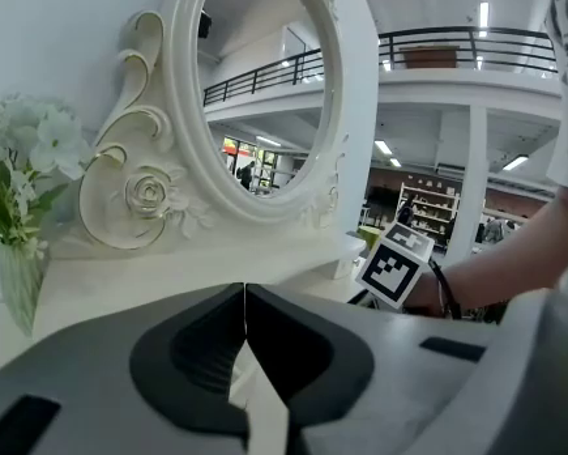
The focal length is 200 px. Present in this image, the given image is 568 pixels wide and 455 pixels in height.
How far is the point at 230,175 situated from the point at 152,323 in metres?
0.262

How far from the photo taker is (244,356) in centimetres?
24.9

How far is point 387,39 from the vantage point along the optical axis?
230.1 cm

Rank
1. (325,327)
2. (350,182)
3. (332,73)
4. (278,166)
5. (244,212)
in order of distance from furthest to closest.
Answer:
(278,166) → (350,182) → (332,73) → (244,212) → (325,327)

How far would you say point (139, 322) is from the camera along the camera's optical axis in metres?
0.063

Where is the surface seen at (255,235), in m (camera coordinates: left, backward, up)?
(0.058, -0.406, -0.018)

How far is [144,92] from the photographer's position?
159 mm

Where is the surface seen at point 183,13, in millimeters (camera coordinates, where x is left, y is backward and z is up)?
(115, -137, 267)

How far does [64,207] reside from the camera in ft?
0.459

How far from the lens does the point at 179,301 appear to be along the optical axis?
84 millimetres

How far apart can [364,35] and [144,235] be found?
1.183 m

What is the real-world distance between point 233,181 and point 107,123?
19.8cm

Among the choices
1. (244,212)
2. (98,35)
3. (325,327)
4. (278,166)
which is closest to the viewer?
(325,327)

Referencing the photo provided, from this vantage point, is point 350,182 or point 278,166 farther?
point 278,166

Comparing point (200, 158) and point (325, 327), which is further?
point (200, 158)

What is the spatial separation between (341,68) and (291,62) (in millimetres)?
3931

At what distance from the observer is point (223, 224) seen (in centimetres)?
33.2

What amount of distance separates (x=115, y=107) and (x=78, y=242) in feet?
0.561

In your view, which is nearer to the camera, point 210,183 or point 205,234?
point 210,183

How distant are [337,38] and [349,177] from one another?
49.1 centimetres

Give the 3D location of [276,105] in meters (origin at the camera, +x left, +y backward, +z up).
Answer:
(0.078, -3.317, 2.309)

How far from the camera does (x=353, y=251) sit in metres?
0.574

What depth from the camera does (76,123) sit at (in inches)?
3.24
